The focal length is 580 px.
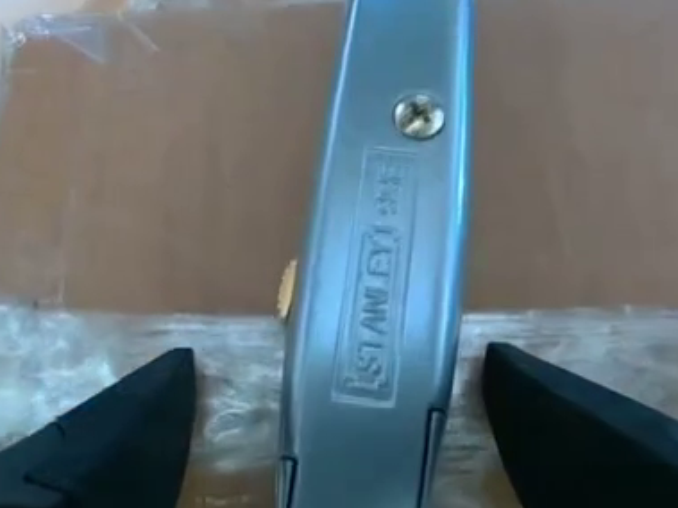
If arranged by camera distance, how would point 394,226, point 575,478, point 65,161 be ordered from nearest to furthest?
point 575,478, point 394,226, point 65,161

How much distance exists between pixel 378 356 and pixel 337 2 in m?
0.094

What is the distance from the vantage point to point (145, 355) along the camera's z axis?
111 mm

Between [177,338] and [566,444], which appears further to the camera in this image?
[177,338]

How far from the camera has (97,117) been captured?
5.22 inches

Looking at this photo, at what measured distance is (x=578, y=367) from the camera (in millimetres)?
111

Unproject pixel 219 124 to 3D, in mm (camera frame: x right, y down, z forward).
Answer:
(-28, -30, 132)

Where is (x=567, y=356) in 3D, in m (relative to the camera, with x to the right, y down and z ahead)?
(0.043, 0.020, 0.112)

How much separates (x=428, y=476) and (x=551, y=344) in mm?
39

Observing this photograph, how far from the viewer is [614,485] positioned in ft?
0.238

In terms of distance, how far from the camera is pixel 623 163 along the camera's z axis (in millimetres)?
127

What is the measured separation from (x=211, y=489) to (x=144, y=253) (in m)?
0.050

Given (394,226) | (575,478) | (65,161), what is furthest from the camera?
(65,161)

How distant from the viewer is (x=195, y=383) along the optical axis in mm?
106

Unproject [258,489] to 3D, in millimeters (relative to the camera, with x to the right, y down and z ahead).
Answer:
(-15, 44, 105)

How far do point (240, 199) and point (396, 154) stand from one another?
3.6cm

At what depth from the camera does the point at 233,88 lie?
0.444 ft

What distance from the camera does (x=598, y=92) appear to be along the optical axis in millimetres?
134

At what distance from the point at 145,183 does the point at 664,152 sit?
111 millimetres

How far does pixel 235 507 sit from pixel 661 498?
0.070 metres

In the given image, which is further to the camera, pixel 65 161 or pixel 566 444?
pixel 65 161

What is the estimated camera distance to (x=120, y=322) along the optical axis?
113 mm
